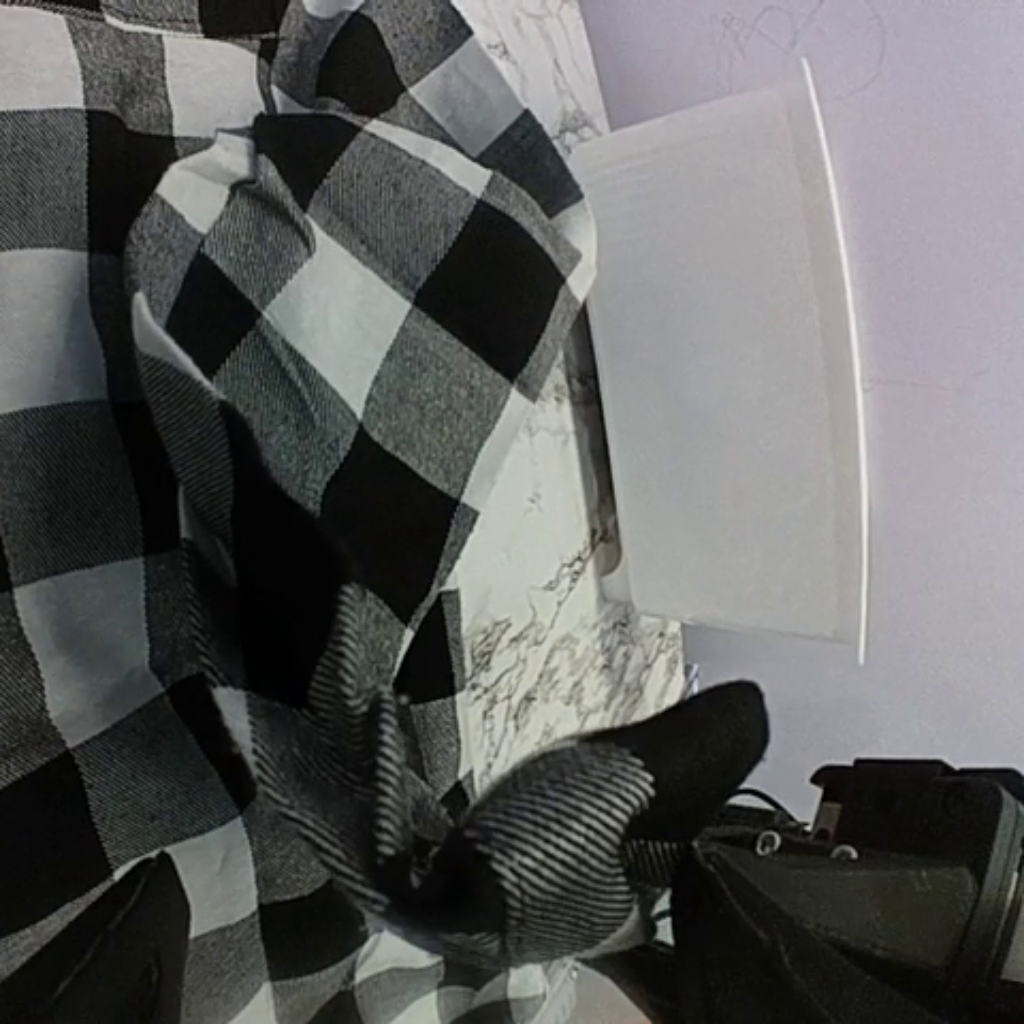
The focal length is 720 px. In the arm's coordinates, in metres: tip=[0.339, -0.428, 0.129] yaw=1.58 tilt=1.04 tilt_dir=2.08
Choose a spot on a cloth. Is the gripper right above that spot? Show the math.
Cloth: pixel (48, 677)
Spot straight below the gripper: (429, 900)
Offset right in the picture ≈ -0.006 m
Offset up in the picture ≈ 0.021 m
Picture right, in the arm's axes = (cos(yaw), sin(yaw)) = (cos(1.58), sin(1.58)) = (-0.009, 1.000)
Picture up, in the arm's axes = (-sin(yaw), cos(yaw)) = (-1.000, -0.009)
Move = offset right * picture right + offset up * picture up = -0.006 * (-0.009, 1.000) + 0.021 * (-1.000, -0.009) = (-0.021, -0.006) m
New position = tip + move = (0.339, -0.428) + (-0.021, -0.006) = (0.318, -0.434) m
Length of the move = sqrt((-0.021)^2 + (-0.006)^2) = 0.022 m
Lined up (within 0.02 m)? 0.022 >= 0.02, so no
